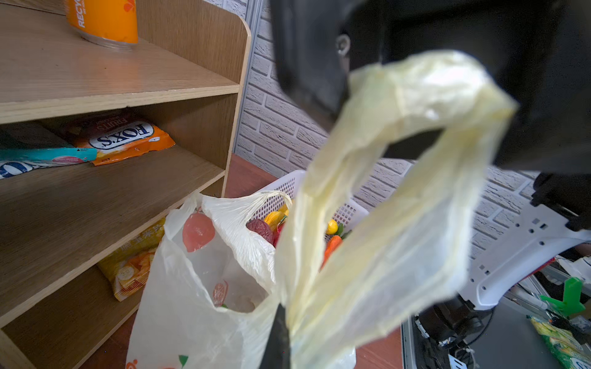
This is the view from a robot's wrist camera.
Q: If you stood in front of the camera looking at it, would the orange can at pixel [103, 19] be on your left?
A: no
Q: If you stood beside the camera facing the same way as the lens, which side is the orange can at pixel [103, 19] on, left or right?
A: left
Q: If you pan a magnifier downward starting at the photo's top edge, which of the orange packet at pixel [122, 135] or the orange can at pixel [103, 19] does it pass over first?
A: the orange can
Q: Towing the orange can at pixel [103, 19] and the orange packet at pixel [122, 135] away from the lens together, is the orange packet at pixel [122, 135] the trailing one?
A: no
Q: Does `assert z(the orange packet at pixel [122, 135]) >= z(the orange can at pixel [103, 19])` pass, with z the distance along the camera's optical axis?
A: yes
